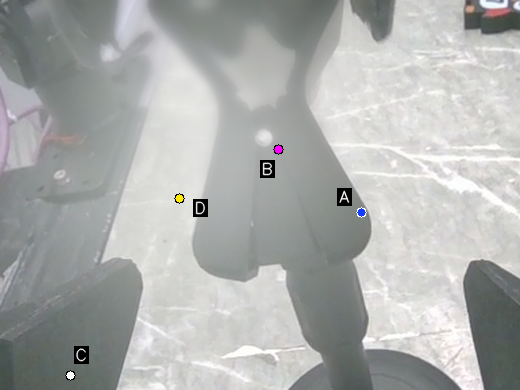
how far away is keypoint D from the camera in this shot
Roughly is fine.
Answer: 18 inches.
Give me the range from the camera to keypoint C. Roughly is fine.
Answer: 4 inches.
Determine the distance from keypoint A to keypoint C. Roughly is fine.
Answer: 3 inches.
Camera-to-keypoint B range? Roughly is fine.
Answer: 5 inches.
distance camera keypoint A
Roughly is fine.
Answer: 5 inches.
